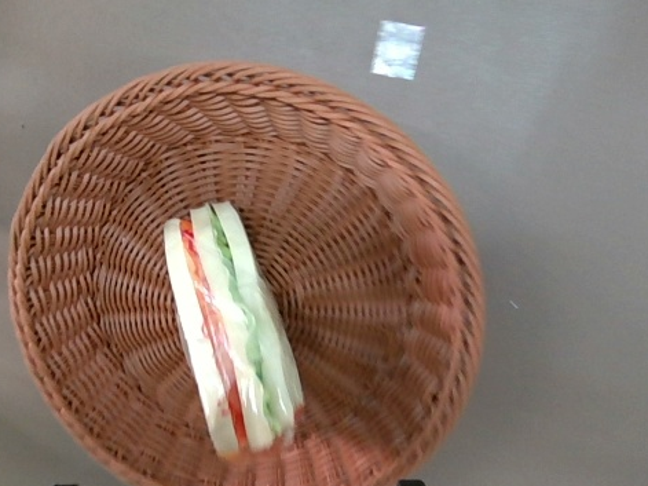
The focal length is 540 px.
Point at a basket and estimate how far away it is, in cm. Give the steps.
Position in the image: (381, 163)
Endpoints: (42, 161), (451, 426)
Apparent size = √((451 − 42)² + (426 − 161)²) = 487 px
True size ≈ 29.0 cm
Depth = focal length × true size / apparent size = 540 × 29.0 / 487 = 32.2 cm
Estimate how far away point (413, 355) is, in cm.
34.6
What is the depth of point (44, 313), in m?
0.357
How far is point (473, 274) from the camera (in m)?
0.291
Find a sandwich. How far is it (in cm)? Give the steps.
Position in the image: (230, 335)
Endpoints: (183, 341), (278, 313)
Apparent size = √((278 − 183)² + (341 − 313)²) = 99 px
True size ≈ 5.6 cm
Depth = focal length × true size / apparent size = 540 × 5.6 / 99 = 30.5 cm
